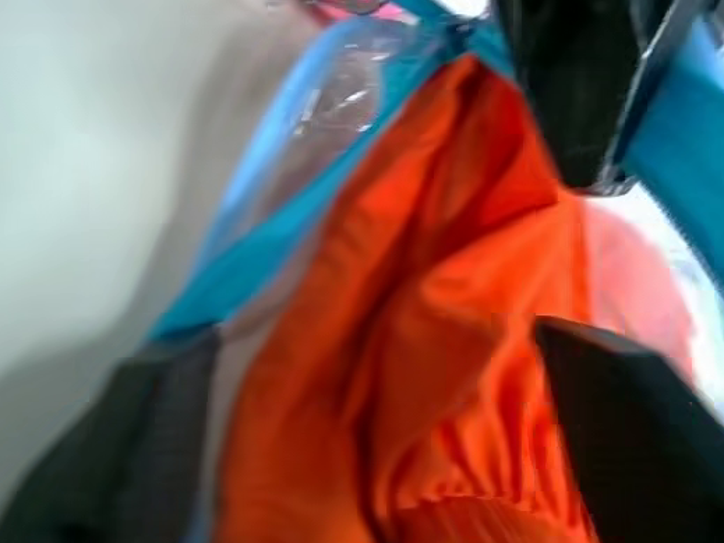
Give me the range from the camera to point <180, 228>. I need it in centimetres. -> 10.4 centimetres
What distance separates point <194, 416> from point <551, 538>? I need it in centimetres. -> 7.2 centimetres
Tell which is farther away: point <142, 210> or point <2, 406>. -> Point <142, 210>
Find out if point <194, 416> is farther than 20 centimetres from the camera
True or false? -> False
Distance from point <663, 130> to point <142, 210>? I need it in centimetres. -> 8.4 centimetres
